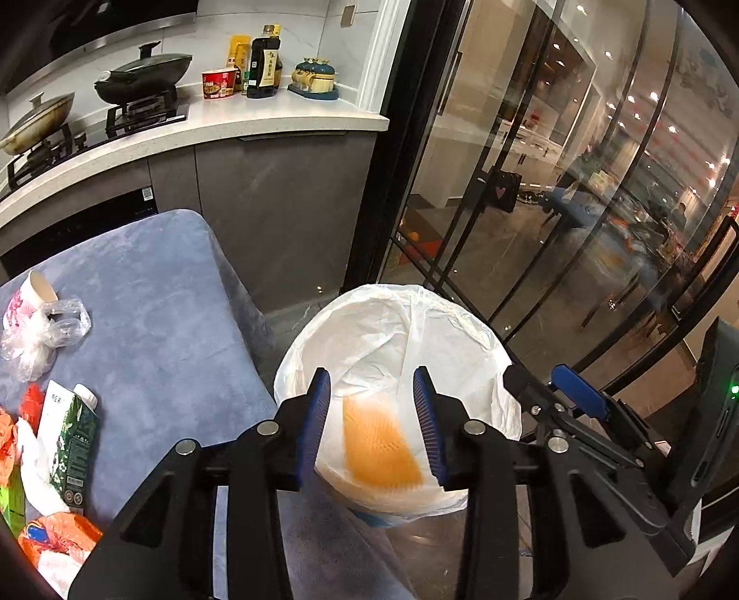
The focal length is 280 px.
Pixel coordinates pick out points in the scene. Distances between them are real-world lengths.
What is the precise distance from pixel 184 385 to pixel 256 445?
0.198 m

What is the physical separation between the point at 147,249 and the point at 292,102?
2.180 ft

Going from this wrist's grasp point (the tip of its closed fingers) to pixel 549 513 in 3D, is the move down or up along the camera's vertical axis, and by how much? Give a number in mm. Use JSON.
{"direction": "down", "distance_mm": 18}

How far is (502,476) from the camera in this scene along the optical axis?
55 millimetres

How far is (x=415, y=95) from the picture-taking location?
618mm

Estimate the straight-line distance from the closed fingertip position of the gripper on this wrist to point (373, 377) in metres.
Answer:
0.353

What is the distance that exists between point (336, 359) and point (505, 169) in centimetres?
51.6

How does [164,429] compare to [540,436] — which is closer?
[540,436]

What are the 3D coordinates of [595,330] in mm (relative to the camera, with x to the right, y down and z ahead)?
(461, 64, 448)

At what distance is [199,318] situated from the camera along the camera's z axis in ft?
0.840

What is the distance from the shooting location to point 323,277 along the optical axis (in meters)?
1.110

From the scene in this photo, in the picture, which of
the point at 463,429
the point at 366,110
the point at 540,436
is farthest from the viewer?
the point at 366,110

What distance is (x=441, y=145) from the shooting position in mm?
651

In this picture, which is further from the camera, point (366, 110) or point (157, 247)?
point (366, 110)

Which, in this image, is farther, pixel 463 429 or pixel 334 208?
pixel 334 208

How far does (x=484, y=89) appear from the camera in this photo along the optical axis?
18.77 inches

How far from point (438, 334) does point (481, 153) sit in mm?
458

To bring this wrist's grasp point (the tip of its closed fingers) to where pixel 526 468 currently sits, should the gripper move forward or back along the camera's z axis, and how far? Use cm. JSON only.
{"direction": "back", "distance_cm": 7.1}

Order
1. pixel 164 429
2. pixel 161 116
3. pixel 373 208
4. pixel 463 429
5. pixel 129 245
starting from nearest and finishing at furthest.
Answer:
pixel 463 429 < pixel 164 429 < pixel 129 245 < pixel 161 116 < pixel 373 208

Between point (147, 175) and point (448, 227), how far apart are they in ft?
2.550

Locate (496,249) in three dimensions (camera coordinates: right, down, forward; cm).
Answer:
(29.5, -11.8, 61.5)

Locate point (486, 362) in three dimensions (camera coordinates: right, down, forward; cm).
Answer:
(14.3, 7.7, 32.7)

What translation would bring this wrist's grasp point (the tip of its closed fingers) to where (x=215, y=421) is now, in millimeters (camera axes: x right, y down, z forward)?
(-131, 68, 67)

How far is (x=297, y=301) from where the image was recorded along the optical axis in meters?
1.136

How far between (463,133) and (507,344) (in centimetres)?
53.4

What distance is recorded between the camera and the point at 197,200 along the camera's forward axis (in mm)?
592

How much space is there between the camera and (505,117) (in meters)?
0.466
